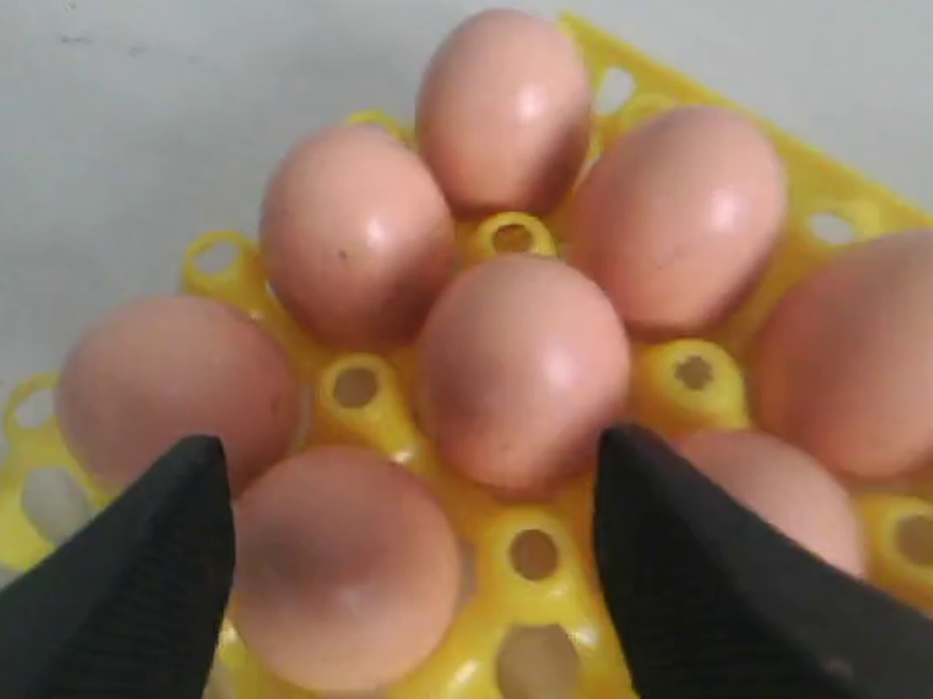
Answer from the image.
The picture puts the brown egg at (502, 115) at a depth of 7 in.
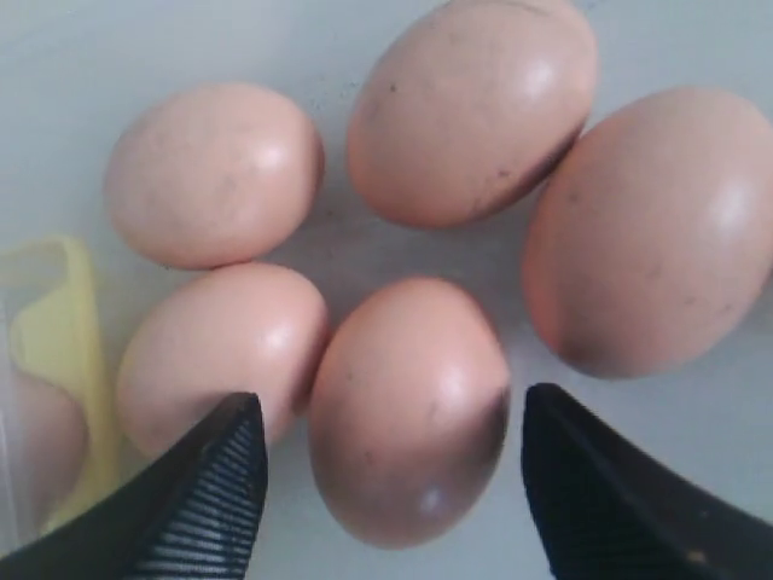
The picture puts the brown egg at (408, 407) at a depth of 4 in.
